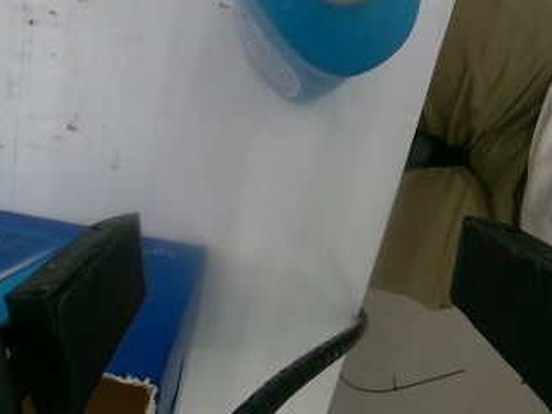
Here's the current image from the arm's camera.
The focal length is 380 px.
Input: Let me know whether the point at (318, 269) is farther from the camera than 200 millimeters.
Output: yes
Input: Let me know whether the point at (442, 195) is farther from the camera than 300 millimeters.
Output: yes
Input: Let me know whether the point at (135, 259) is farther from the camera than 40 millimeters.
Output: yes
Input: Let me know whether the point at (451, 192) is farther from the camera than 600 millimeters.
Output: no
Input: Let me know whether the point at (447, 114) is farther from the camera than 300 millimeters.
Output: yes
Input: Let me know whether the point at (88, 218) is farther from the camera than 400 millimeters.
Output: no
